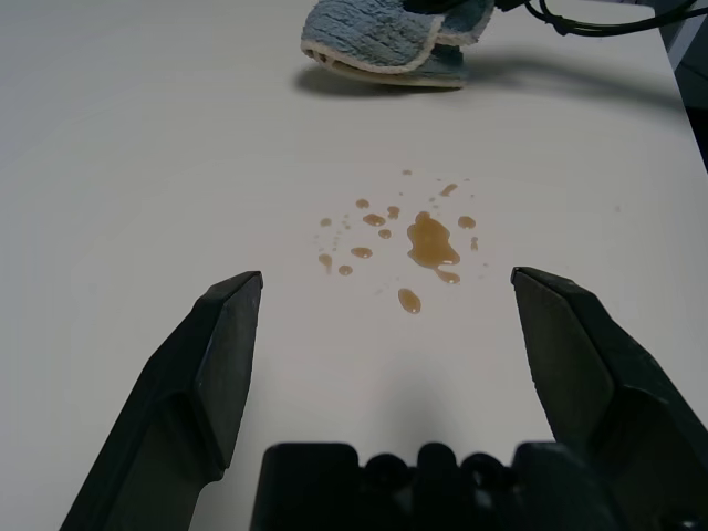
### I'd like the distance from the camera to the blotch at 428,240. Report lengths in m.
0.262 m

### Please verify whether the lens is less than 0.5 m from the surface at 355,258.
yes

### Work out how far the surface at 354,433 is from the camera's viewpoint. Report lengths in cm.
18.0 cm

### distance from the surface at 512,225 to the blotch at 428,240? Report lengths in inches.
2.3 in

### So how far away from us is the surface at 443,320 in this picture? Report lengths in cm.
22.2 cm

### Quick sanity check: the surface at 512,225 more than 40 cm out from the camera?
no

